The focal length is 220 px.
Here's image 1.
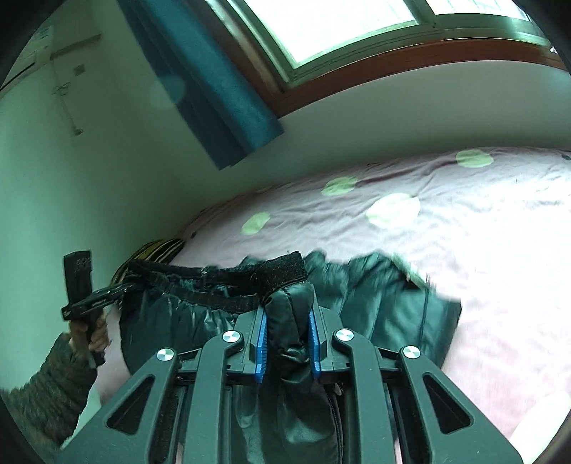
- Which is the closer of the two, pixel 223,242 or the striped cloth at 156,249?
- pixel 223,242
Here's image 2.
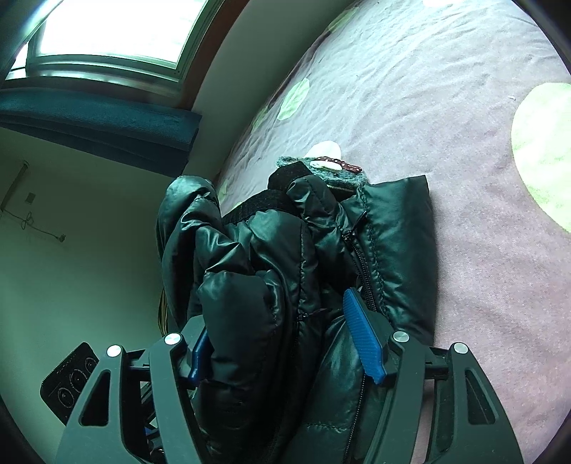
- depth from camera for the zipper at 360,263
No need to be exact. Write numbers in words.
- twelve centimetres
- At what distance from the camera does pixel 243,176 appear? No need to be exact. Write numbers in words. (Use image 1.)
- eighty-eight centimetres
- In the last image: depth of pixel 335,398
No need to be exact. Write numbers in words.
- eight centimetres
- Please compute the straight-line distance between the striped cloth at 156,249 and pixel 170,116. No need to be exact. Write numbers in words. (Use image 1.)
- sixty-two centimetres
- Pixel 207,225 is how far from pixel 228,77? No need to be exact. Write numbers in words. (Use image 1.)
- fifty-seven centimetres
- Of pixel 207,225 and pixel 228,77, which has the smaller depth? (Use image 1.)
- pixel 228,77
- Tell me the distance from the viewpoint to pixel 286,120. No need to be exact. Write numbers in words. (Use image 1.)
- sixty-five centimetres
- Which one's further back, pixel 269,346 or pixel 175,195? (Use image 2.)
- pixel 175,195
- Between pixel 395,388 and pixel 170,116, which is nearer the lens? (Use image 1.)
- pixel 395,388
